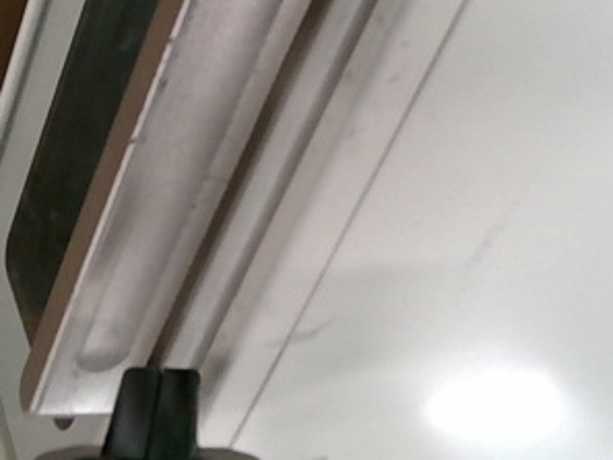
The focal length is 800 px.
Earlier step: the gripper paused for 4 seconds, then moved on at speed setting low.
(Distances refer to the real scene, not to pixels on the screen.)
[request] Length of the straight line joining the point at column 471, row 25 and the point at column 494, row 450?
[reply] 159 mm.
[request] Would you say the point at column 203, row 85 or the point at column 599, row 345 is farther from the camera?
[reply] The point at column 599, row 345.
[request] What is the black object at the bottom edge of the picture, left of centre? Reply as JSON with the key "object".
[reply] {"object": "gripper fingers"}
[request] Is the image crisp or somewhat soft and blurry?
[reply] Somewhat soft and blurry
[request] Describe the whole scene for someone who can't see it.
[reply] A close-up, tilted view shows a pale surface with long parallel edges and grooves running diagonally, and a dark panel at the far left. A smooth white area fills the right side and has some faint smudges. Black gripper fingers reach in from the bottom, and a bright glare shines at the lower right.
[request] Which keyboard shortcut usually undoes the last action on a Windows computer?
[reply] Ctrl+Z
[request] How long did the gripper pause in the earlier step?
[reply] The gripper paused for 4 seconds.
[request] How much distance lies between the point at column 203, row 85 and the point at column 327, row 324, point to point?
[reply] 62 mm.
